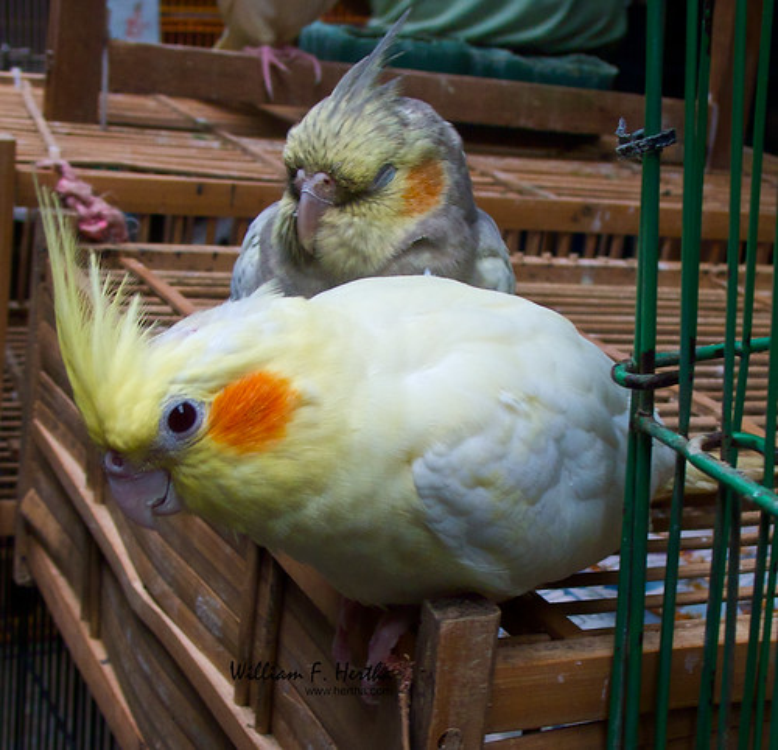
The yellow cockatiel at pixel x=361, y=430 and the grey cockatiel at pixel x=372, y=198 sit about 12.6 centimeters from each other.
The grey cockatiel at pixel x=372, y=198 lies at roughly 40.8 centimeters from the camera.
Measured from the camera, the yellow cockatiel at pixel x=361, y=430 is 29.5 centimeters away.
